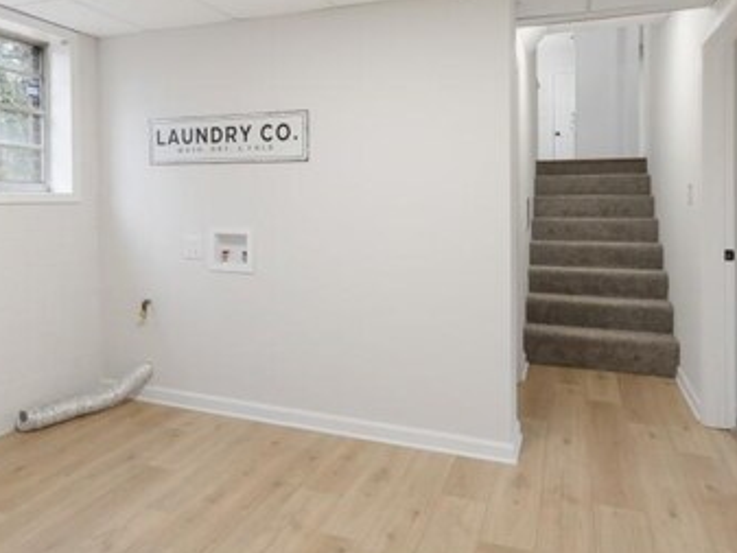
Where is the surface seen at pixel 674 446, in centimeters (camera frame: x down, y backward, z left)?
(90, -343, -159)

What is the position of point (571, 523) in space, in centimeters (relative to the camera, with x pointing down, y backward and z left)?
(100, -260, -81)

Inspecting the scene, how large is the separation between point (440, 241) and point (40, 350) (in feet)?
8.04

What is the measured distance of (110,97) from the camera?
156 inches

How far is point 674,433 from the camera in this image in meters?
3.62

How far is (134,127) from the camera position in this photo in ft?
12.8

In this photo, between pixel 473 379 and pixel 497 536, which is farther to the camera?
pixel 473 379

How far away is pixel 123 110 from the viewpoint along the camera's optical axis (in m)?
3.94

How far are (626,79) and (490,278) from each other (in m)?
6.14

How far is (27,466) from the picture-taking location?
2969 millimetres

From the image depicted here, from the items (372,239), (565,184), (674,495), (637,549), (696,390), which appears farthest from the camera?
(565,184)

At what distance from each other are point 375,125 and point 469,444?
5.72 feet

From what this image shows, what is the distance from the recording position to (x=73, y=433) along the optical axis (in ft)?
11.2

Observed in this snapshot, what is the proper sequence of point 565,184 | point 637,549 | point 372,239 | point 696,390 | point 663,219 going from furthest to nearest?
point 565,184 > point 663,219 > point 696,390 > point 372,239 > point 637,549

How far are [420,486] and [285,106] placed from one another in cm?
216

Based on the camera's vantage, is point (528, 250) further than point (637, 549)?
Yes

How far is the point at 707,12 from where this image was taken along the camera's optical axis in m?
3.70

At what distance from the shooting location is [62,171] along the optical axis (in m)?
3.83

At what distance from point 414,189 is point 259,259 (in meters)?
1.02

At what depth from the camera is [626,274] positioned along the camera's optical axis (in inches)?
217

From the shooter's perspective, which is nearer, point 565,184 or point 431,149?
point 431,149

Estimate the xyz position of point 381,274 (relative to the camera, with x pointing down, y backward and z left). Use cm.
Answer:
(-1, -340, -6)

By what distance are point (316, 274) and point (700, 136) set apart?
2361mm
